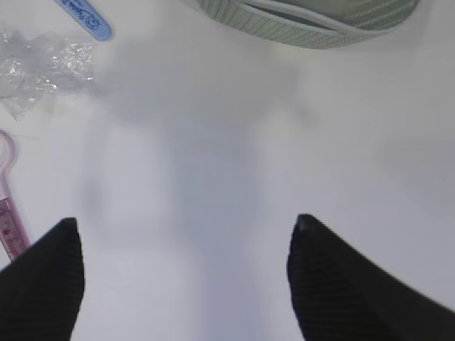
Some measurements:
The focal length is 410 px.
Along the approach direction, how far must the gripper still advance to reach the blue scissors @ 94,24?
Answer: 23 centimeters.
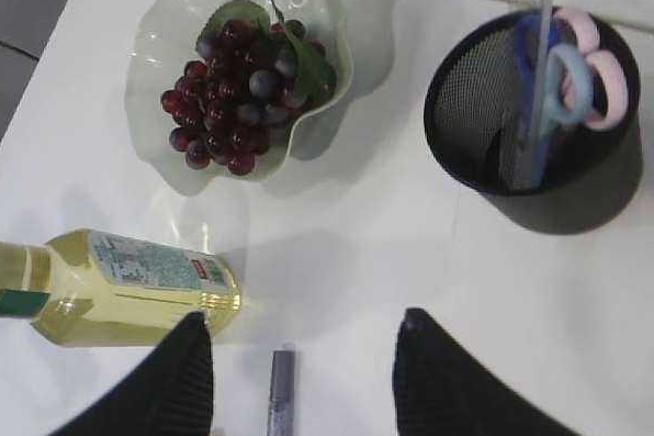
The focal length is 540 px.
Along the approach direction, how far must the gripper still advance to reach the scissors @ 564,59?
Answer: 11 centimeters.
